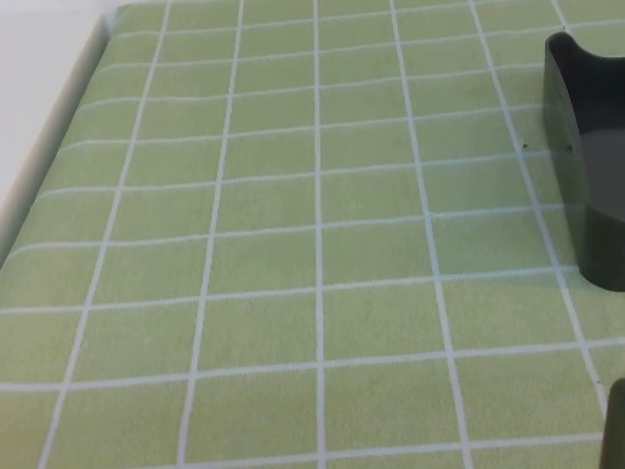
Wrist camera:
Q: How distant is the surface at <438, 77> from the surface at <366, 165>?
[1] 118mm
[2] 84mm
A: [2]
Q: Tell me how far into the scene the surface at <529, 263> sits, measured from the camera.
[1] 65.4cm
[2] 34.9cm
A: [2]
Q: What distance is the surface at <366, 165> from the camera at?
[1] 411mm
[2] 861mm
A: [1]
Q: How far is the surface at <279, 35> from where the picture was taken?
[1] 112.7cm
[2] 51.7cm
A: [2]
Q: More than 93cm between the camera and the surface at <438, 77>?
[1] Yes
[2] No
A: [2]
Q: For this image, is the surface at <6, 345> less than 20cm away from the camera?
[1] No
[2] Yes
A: [1]
